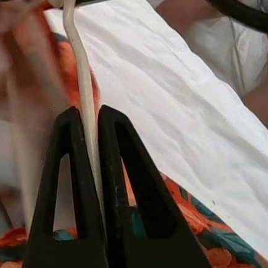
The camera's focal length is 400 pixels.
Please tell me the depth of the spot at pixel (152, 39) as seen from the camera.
~61.1 cm
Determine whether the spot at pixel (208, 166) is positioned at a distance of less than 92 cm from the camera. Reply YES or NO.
YES
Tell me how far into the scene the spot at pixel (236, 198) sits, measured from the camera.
~47.1 cm
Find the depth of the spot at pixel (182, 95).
~55.6 cm
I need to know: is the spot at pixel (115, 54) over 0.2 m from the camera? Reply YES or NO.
YES
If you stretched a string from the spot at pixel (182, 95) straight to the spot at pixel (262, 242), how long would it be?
~21.3 cm
